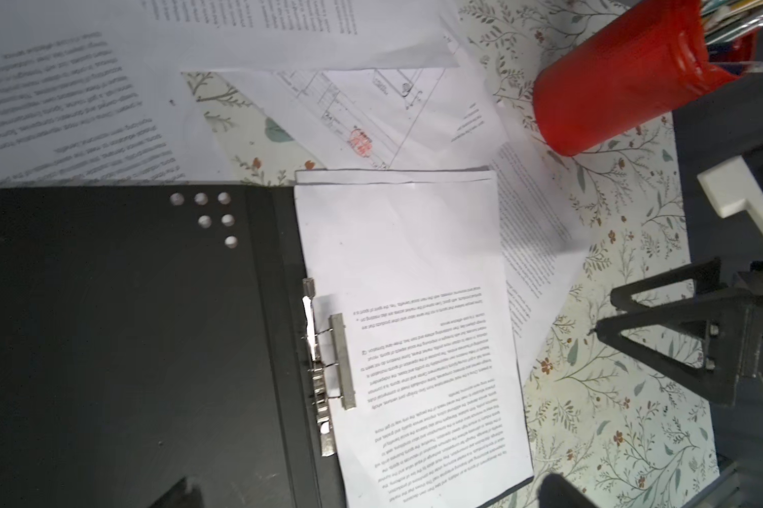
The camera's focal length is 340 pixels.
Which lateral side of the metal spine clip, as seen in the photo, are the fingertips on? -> right
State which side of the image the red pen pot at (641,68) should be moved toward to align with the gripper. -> left
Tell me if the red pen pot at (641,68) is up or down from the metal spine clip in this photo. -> up
